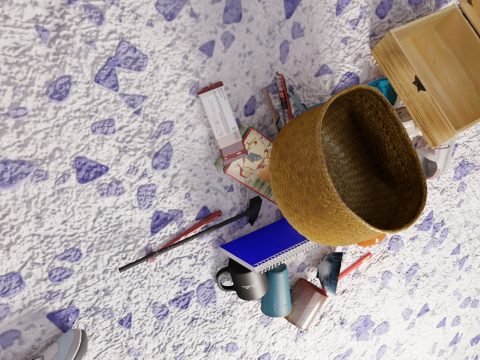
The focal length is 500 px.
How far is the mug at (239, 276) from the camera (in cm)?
115.9
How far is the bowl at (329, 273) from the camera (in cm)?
132.1
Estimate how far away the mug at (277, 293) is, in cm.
123.5
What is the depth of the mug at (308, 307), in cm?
131.5
